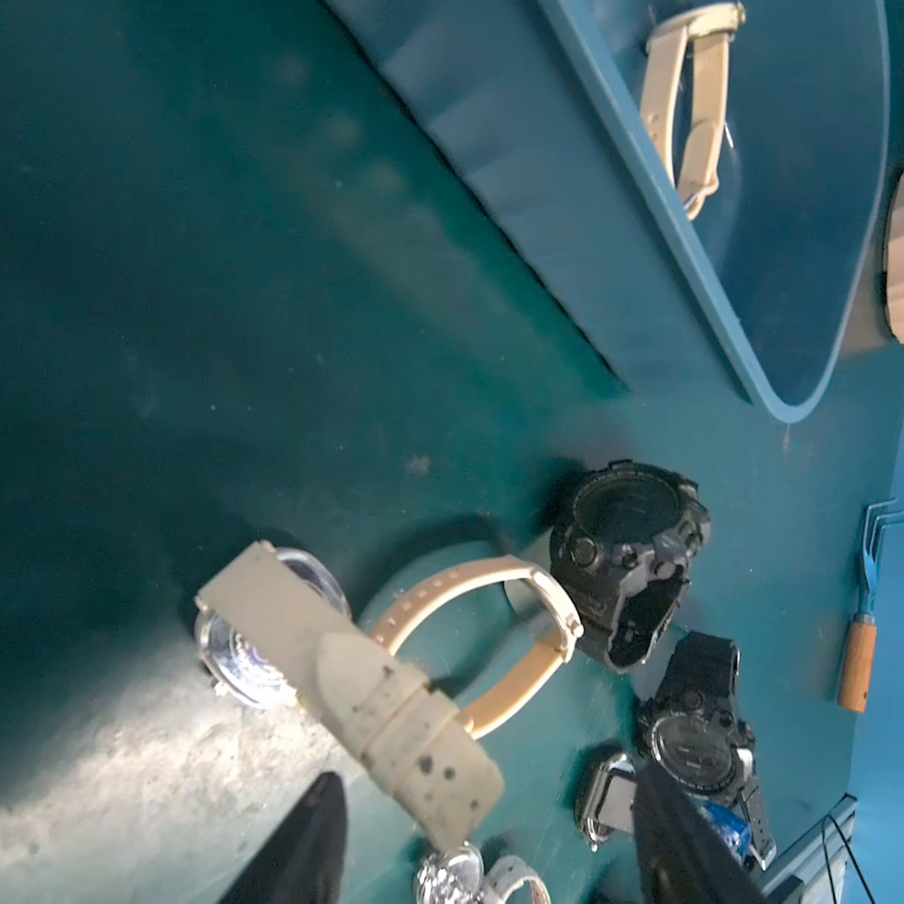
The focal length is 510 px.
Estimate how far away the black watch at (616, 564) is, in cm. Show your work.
Physical span ≈ 6.8 cm
Edge pixels: (581, 649), (657, 467)
Span in the image = √((657 − 581)² + (649 − 467)²) = 197 px
Distance from the camera = focal length × physical span ÷ span in the image = 510 × 6.8 ÷ 197 = 17.6 cm
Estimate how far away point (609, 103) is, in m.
0.093
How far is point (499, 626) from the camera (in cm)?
18.6
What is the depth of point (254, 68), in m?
0.114
